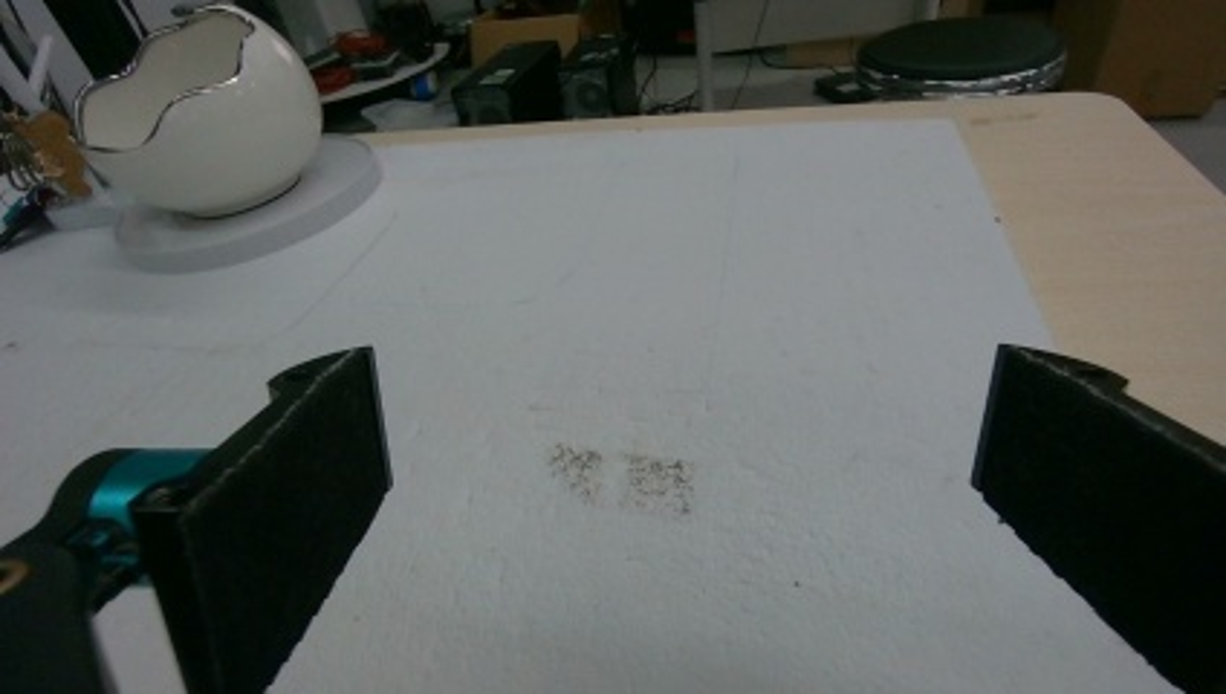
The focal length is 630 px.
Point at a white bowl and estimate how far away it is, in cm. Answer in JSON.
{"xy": [198, 125], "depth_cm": 33.4}
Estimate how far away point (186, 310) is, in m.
0.332
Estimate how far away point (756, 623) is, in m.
0.166
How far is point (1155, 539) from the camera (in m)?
0.066
